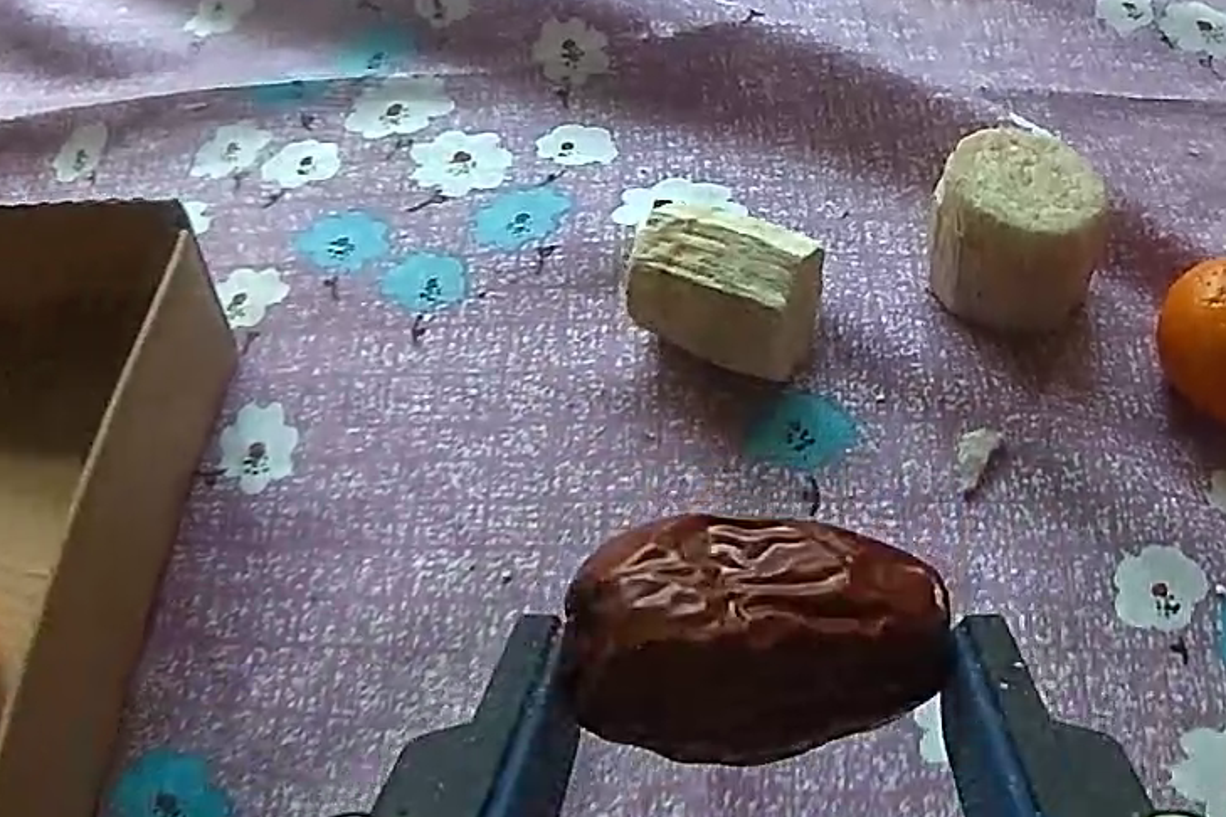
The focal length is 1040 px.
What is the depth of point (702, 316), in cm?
18.8
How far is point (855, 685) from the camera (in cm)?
10.7
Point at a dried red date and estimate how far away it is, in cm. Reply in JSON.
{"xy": [723, 637], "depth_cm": 10.2}
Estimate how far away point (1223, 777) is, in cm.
15.0
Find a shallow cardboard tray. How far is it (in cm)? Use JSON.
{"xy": [12, 380], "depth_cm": 18.9}
